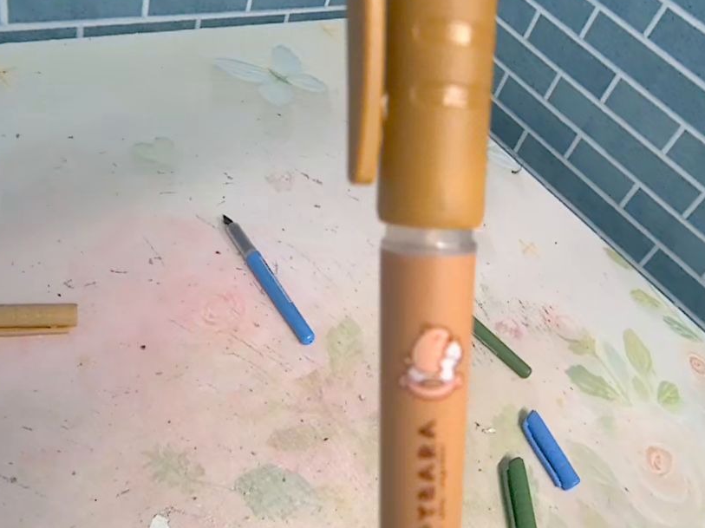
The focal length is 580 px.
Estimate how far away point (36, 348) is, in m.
0.340
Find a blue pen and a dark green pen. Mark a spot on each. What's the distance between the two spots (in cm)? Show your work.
Blue pen: pixel (235, 232), depth ≈ 44.8 cm
Dark green pen: pixel (500, 348), depth ≈ 48.5 cm
Gap across the image ≈ 22.8 cm
Depth gap = 48.5 − 44.8 = 3.7 cm
Straight-line distance = √(gap across the image² + depth gap²) = √(22.8² + 3.7²) = 23.1 cm
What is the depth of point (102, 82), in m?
0.504
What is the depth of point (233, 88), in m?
0.574
